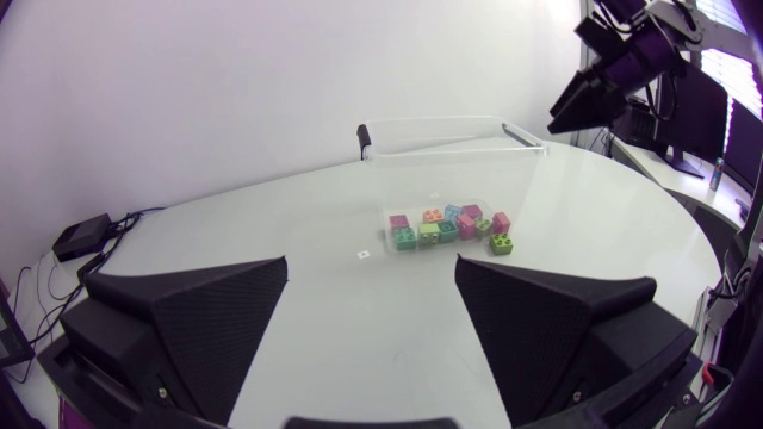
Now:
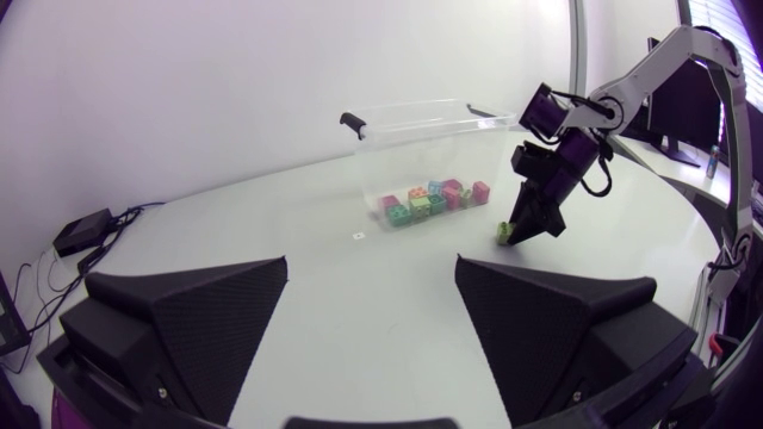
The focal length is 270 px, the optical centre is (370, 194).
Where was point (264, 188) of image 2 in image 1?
[266, 196]
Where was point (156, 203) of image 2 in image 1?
[156, 208]
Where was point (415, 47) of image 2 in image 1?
[424, 50]
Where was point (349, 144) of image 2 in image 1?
[357, 154]
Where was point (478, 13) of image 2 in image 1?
[489, 16]
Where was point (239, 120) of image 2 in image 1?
[241, 125]
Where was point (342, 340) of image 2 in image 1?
[349, 367]
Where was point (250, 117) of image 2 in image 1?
[253, 122]
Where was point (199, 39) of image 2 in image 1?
[199, 41]
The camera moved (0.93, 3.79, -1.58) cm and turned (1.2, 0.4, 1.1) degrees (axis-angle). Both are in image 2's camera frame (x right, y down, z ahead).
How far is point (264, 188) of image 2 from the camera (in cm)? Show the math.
Same point in image 1: (266, 196)
Lens distortion: small
Corrected for the turn = (266, 196) rotated by (-1.2, -0.4, -1.1) degrees = (264, 204)
Parallax in y = 204 - 188 = 16 px
Pixels from centre = 204 - 194 = 10 px
Depth = (focal length · move down - pixels from centre · move ahead) / parallax = (270 · 3.79 - 10 · (-1.58)) / 16 = (1023.3 - (-15.8)) / 16 = 1039.1 / 16 = 64.9 cm
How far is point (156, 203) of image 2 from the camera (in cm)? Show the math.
Same point in image 1: (156, 208)
Lens distortion: too large to triangulate
Estimated depth ≈ 61.7 cm
